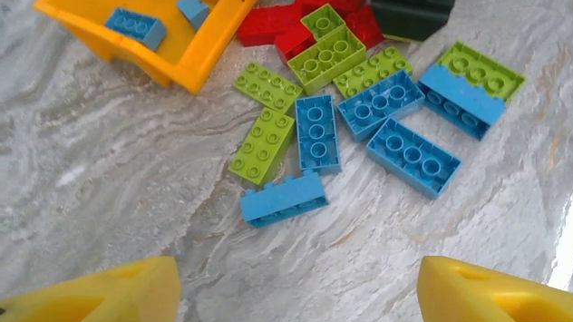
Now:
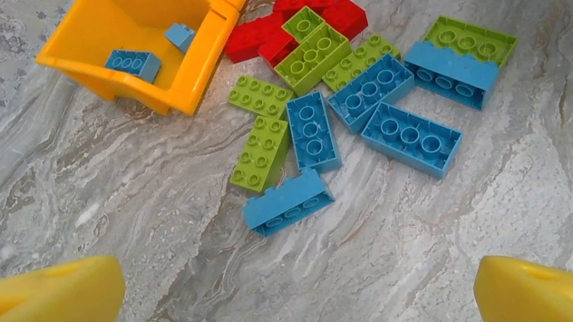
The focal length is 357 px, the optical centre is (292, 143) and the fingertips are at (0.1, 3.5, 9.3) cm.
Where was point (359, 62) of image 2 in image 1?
[372, 71]
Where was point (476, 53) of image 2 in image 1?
[485, 86]
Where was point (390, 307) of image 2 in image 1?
[368, 312]
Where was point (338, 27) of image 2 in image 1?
[358, 34]
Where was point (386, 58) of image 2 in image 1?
[400, 74]
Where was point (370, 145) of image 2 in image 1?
[370, 155]
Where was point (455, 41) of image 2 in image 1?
[468, 69]
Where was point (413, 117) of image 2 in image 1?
[418, 138]
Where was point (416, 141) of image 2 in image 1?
[417, 161]
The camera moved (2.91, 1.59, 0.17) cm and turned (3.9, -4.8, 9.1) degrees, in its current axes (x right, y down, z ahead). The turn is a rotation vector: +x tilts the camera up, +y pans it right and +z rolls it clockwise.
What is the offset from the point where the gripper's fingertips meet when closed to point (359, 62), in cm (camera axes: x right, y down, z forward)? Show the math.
Same point in image 1: (372, 71)
Lens distortion: small
Without the rotation = (372, 71) rotated by (-3.9, 4.8, -9.1) degrees = (392, 80)
Disparity in x = 392 - 359 = 33 px
Pixels from centre = 392 - 292 = 100 px
Depth = (focal length × move right - pixels from centre × move ahead) / disparity = (357 × 2.91 - 100 × 0.17) / 33 = (1038.87 - 17) / 33 = 1021.87 / 33 = 31.0 cm
Right of the camera = (x - centre x) × depth / focal length = (359 - 292) × 31.0 / 357 = 5.8 cm
Down from the camera = (y - centre y) × depth / focal length = (62 - 143) × 31.0 / 357 = -7.0 cm
From the fingertips = (right, down, depth) - fingertips = (5.8, -7.0, 31.0) - (0.1, 3.5, 9.3) = (5.7, -10.5, 21.7) cm
If I closed now, would that point be between the fingertips? no
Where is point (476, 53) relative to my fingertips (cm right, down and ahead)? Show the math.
Same point in image 1: (485, 86)
Lens distortion: small
Without the rotation = (485, 86) rotated by (-3.9, 4.8, -9.1) degrees = (513, 75)
Disparity in x = 513 - 476 = 37 px
Pixels from centre = 513 - 292 = 221 px
Depth = (focal length × move right - pixels from centre × move ahead) / disparity = (357 × 2.91 - 221 × 0.17) / 37 = (1038.87 - 37.57) / 37 = 1001.3 / 37 = 27.1 cm
Right of the camera = (x - centre x) × depth / focal length = (476 - 292) × 27.1 / 357 = 14.0 cm
Down from the camera = (y - centre y) × depth / focal length = (53 - 143) × 27.1 / 357 = -6.8 cm
From the fingertips = (right, down, depth) - fingertips = (14.0, -6.8, 27.1) - (0.1, 3.5, 9.3) = (13.9, -10.3, 17.8) cm
If I closed now, would that point be between the fingertips? no
